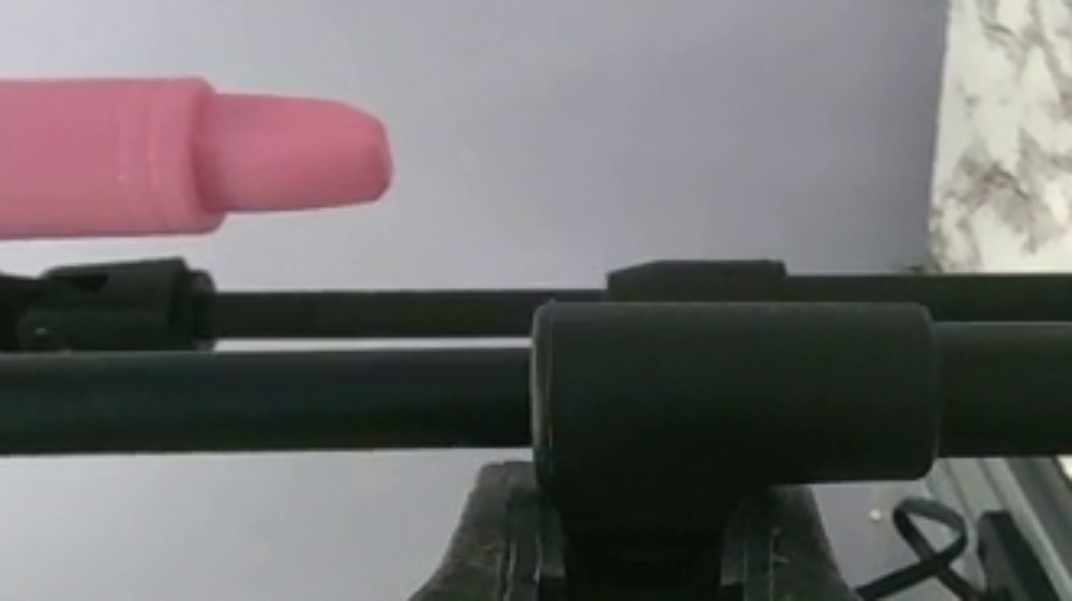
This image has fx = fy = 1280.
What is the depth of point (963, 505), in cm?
51.1
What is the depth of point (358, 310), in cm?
29.1
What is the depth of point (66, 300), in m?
0.28
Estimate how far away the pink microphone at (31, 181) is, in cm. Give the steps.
Actual size ≈ 3.0 cm
Opposite edges: (30, 83), (32, 239)
Size in pixels = √((32 - 30)² + (239 - 83)²) = 156 px
Distance = focal length · actual size / size in pixels = 1280 · 3.0 / 156 = 24.6 cm
